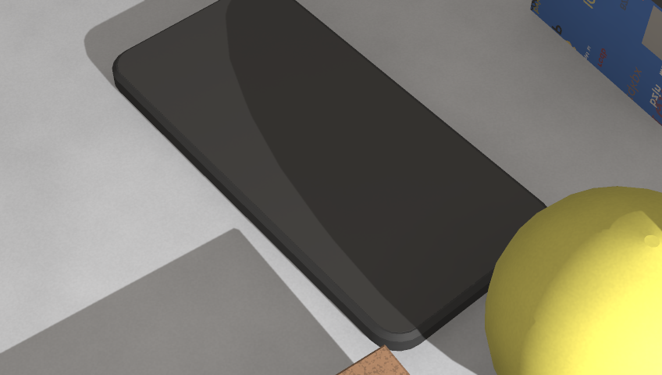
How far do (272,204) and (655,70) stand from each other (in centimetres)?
12.9

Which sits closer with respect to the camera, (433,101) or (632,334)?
(632,334)

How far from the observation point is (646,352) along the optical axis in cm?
24.5

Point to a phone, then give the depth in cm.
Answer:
(330, 162), 34.2 cm

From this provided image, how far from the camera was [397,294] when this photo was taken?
12.28 inches

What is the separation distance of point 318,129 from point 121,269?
0.075 metres

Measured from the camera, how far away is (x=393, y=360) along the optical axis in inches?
10.95

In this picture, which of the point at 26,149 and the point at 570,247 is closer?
the point at 570,247

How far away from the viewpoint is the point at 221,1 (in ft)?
1.268

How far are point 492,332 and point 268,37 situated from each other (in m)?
0.147

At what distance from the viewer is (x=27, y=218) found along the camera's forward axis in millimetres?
337

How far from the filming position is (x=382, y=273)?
31.6 centimetres

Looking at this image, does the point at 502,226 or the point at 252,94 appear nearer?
the point at 502,226

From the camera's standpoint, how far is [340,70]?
1.202 ft

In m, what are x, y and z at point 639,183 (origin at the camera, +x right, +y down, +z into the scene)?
(0.096, -0.001, 0.349)

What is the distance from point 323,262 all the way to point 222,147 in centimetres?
5.3

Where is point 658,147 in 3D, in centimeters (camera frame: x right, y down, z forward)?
(10.5, -1.3, 35.8)

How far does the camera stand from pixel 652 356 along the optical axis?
245mm
